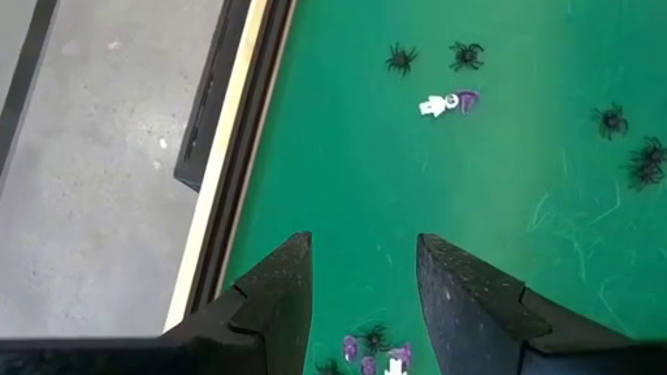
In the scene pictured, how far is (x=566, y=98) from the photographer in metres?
0.39

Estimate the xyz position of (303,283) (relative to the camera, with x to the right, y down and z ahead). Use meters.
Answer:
(-0.006, 0.019, 0.086)

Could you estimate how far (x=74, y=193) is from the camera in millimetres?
1354

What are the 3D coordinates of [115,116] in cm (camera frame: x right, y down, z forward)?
(-71.2, -23.1, 135.1)

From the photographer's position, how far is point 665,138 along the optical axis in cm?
38.0

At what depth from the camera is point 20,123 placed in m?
1.39

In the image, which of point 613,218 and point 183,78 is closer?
point 613,218

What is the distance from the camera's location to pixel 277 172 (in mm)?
417

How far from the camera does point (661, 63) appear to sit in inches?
15.11

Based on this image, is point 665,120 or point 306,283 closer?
point 306,283

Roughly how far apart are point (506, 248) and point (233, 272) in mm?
260

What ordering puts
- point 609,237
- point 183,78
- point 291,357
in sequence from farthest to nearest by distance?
point 183,78 → point 609,237 → point 291,357

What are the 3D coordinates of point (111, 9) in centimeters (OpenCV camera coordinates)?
(-74.6, -59.5, 137.6)

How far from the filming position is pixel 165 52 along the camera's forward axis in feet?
4.40

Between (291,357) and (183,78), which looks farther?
(183,78)

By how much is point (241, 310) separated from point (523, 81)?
40.1 centimetres

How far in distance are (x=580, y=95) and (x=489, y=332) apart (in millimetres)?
395

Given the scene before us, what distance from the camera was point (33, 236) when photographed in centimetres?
136.5

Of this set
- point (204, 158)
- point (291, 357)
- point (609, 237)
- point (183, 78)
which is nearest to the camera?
point (291, 357)

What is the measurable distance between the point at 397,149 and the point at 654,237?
24.1cm

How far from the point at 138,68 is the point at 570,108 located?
132.5 cm

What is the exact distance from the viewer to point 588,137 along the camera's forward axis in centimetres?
38.7

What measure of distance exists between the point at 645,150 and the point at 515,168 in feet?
0.38
